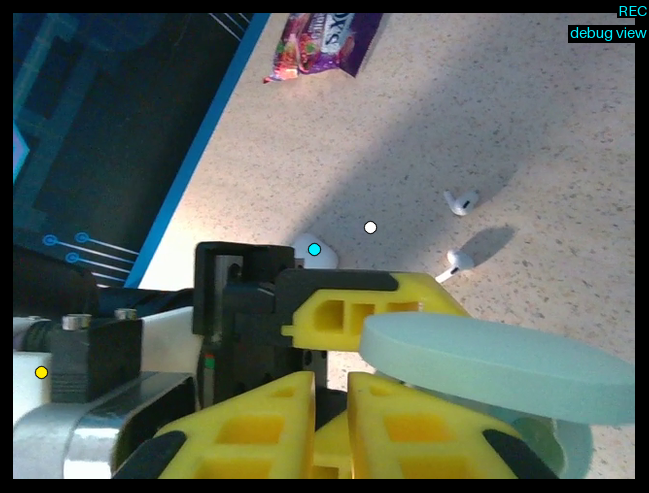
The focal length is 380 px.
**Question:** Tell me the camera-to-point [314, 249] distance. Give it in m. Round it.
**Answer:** About 0.39 m.

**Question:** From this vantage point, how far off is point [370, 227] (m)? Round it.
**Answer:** About 0.37 m.

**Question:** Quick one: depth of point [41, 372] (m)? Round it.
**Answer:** About 0.08 m.

